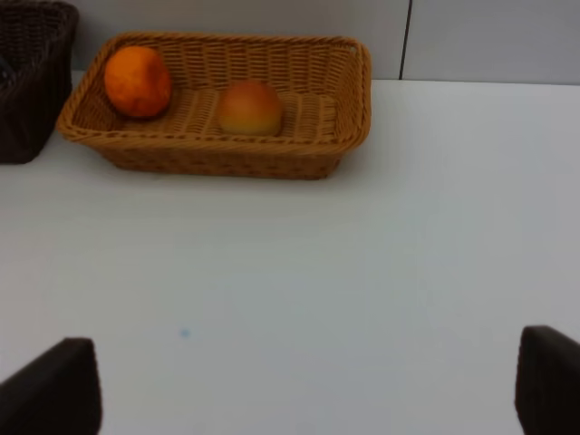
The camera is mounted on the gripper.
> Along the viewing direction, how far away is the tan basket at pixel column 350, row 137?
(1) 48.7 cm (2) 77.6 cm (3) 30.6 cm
(1) 48.7 cm
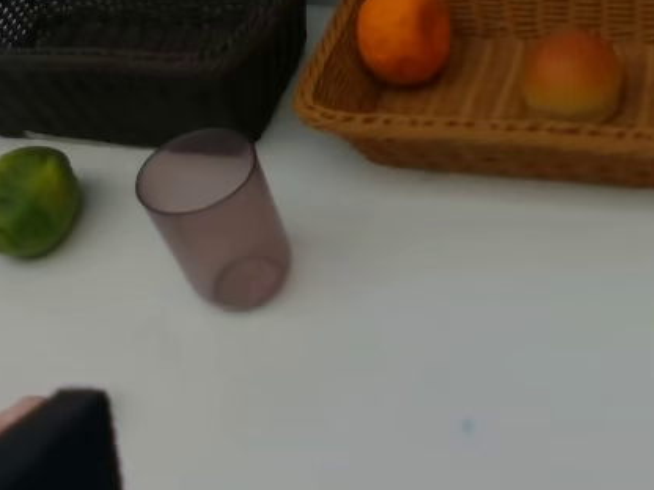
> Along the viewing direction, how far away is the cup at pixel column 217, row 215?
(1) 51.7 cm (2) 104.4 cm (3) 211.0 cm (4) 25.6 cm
(1) 51.7 cm
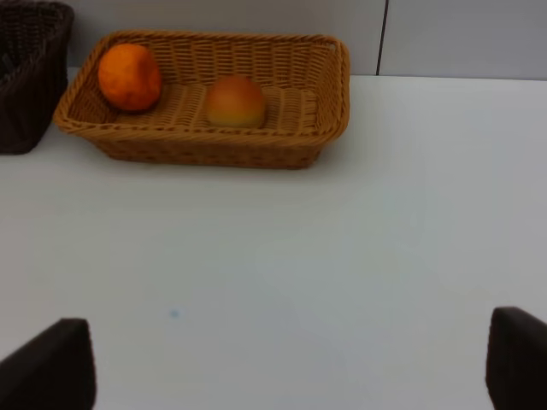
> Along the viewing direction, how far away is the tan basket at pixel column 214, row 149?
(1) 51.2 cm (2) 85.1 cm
(1) 51.2 cm
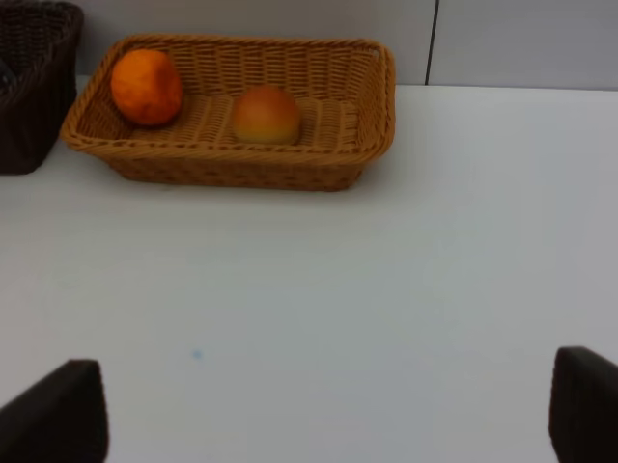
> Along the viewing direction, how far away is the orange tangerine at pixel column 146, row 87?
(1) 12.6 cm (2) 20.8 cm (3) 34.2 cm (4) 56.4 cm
(4) 56.4 cm
